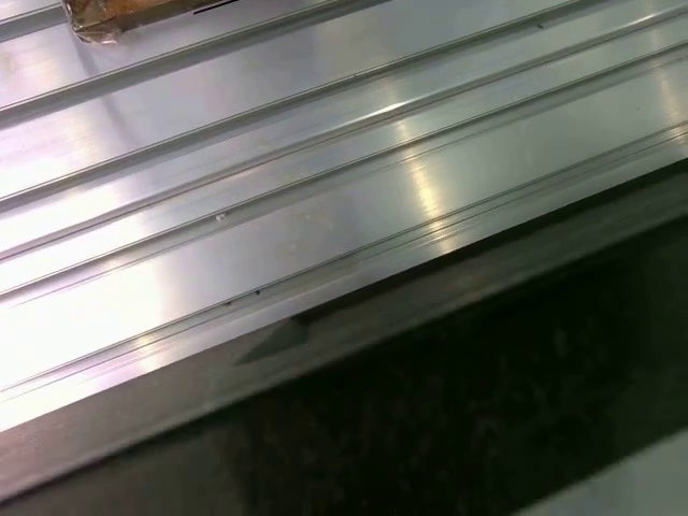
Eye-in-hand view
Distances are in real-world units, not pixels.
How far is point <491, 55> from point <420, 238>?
0.100 m
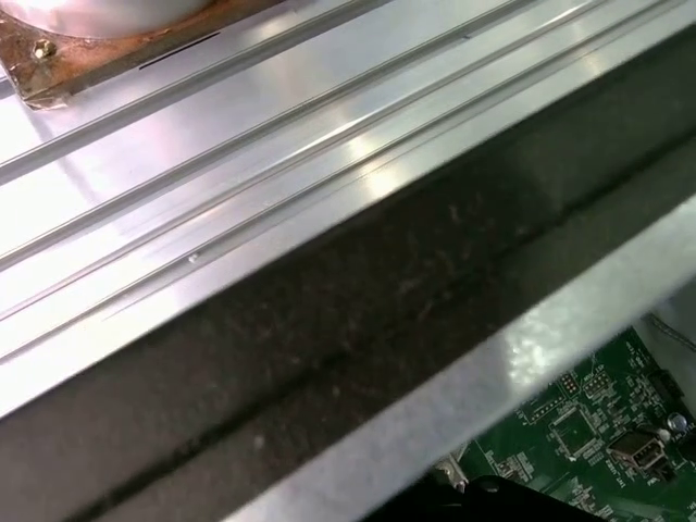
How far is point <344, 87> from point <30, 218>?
0.163 m
